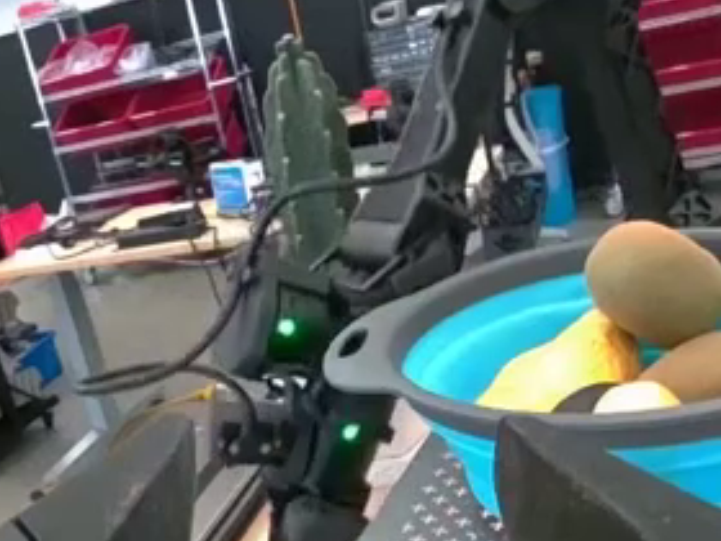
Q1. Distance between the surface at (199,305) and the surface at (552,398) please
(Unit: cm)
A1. 404.1 cm

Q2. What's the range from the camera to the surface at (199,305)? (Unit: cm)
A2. 428.9 cm

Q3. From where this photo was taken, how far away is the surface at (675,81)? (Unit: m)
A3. 4.442 m

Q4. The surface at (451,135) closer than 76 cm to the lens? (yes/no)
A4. yes

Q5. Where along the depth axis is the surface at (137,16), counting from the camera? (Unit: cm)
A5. 535.1 cm

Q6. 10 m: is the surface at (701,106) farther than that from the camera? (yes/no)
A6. no

